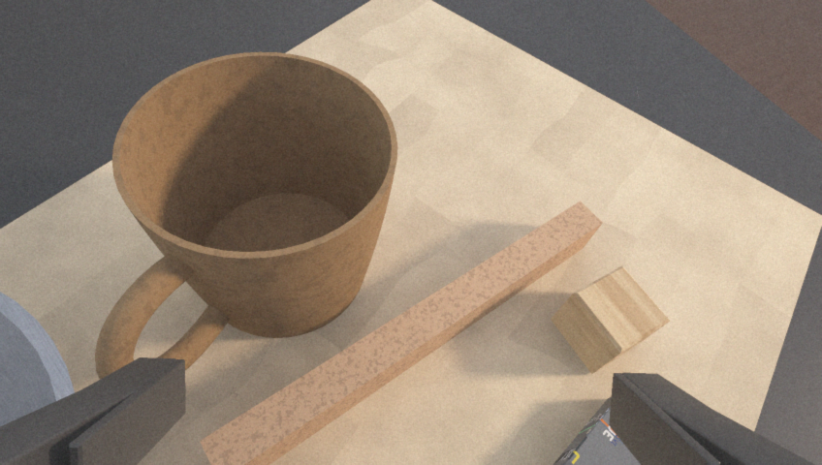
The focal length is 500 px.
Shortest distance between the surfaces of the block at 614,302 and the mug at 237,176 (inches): 3
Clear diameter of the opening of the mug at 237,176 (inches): 3
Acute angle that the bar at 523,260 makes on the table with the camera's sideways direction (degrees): 36
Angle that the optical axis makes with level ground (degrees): 56
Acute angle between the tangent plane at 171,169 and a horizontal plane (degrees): 85
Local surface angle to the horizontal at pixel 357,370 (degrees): 0
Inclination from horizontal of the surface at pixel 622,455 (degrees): 0
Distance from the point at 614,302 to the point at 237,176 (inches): 7
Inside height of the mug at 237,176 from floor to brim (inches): 3
